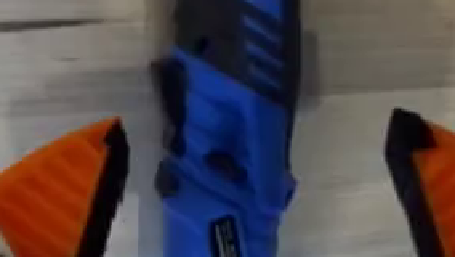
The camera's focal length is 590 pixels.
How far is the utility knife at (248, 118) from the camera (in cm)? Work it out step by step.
True span ~ 4.8 cm
Edge pixels: (166, 117), (294, 120)
Span in pixels = sqrt((294 - 166)**2 + (120 - 117)**2) = 128 px
Depth = focal length * true span / span in pixels = 590 * 4.8 / 128 = 22.1 cm
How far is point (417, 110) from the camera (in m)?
0.282
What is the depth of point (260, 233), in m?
0.223
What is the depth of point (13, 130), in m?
0.229
